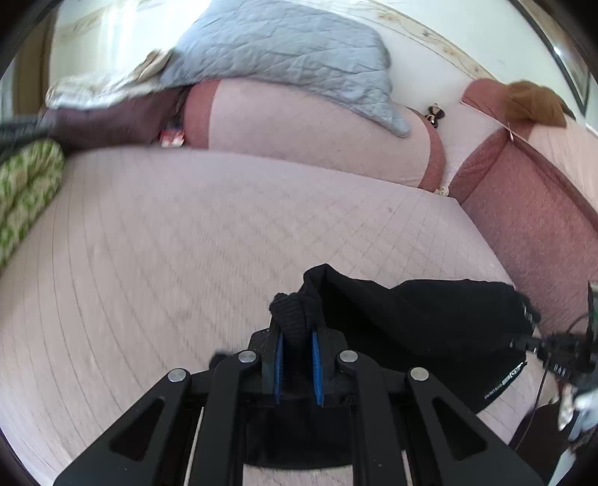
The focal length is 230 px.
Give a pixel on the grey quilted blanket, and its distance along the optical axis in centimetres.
(283, 56), 40 cm
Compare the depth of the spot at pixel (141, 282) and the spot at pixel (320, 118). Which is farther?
The spot at pixel (320, 118).
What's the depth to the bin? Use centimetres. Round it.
The camera can't see the bin from here.
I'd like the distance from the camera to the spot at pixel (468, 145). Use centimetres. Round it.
57 cm.
